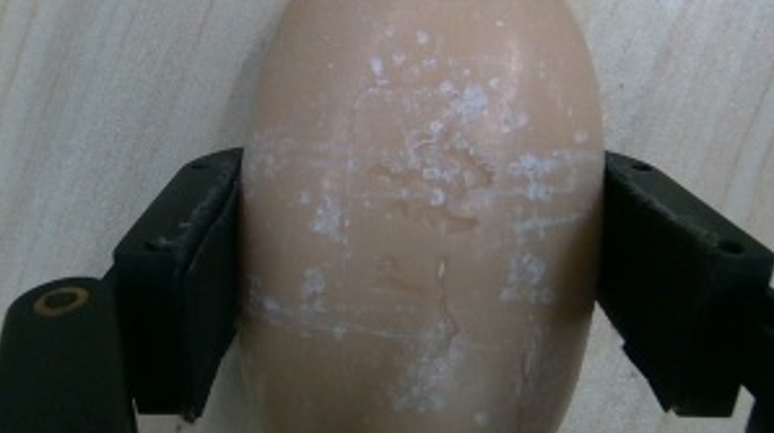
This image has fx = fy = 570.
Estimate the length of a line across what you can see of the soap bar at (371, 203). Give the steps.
Real size ≈ 5.1 cm
Edges: (242, 201), (598, 207)
Apparent size = sqrt((598 - 242)^2 + (207 - 201)^2) = 356 px
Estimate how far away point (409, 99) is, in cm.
7.3
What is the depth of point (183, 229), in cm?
7.0
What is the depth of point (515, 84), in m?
0.07
